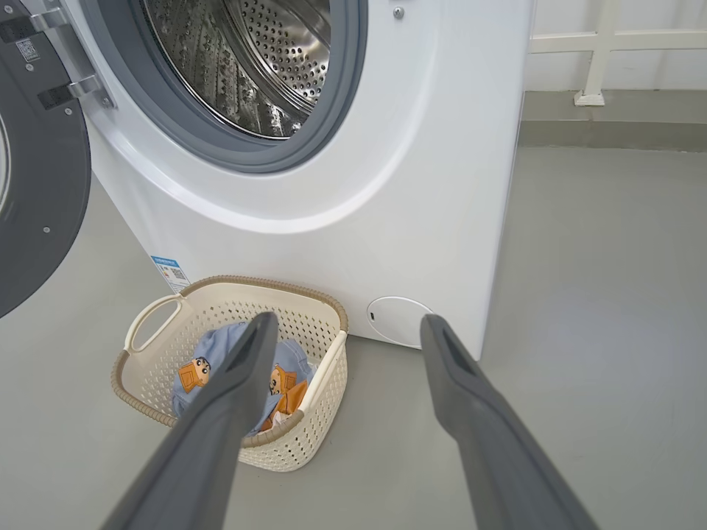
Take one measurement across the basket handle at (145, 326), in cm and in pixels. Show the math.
Real size ≈ 10.5 cm
Edges: (124, 348), (179, 293)
Size in the image = √((179 − 124)² + (348 − 293)²) = 78 px
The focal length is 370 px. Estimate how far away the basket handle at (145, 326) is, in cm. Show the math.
Distance = focal length × real size ÷ size in the image = 370 × 10.5 ÷ 78 = 49.8 cm
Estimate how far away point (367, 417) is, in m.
0.489
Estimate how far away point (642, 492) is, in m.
0.366
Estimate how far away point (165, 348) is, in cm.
52.7
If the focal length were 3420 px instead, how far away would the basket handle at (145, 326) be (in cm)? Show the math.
Distance = focal length × real size ÷ size in the image = 3420 × 10.5 ÷ 78 = 460.4 cm
